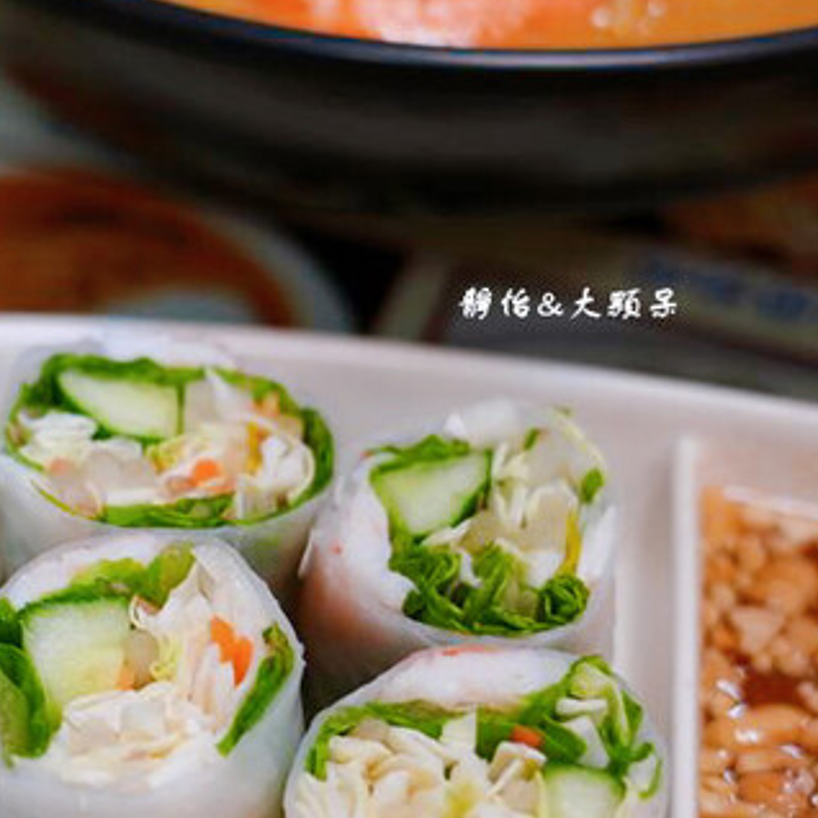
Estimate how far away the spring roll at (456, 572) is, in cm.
33.9
